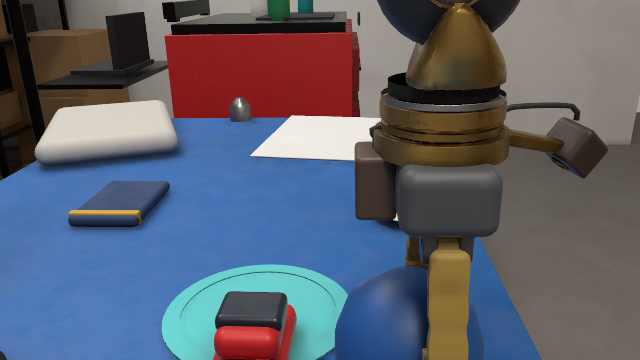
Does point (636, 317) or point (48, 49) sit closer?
point (636, 317)

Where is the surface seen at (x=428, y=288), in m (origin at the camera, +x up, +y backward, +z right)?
(-0.053, -0.259, 0.053)

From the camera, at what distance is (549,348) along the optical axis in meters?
1.676

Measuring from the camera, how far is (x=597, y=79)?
11.794ft

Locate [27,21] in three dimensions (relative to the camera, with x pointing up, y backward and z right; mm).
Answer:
(957, -3198, -1766)

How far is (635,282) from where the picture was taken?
2.032 metres

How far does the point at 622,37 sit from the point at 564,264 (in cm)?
209.6

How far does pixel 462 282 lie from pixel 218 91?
1.461 m

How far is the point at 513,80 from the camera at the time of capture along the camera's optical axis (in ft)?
11.897

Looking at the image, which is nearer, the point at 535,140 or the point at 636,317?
the point at 535,140

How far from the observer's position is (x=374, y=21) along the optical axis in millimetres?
3540

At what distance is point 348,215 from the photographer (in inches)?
29.93

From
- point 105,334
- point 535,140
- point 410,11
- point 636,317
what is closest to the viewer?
point 410,11

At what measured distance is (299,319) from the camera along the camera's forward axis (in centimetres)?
52.2

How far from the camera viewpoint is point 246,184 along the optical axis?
887 millimetres

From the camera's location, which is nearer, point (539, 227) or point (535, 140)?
point (535, 140)

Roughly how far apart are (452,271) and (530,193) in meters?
2.872

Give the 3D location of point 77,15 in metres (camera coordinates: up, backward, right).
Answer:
(1.127, -3.628, -1.662)

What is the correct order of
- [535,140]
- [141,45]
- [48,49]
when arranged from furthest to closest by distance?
1. [48,49]
2. [141,45]
3. [535,140]

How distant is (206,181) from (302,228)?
0.844 ft

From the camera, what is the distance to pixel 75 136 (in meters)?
1.006

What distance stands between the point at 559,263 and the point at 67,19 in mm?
3239

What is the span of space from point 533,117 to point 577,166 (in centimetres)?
370.1
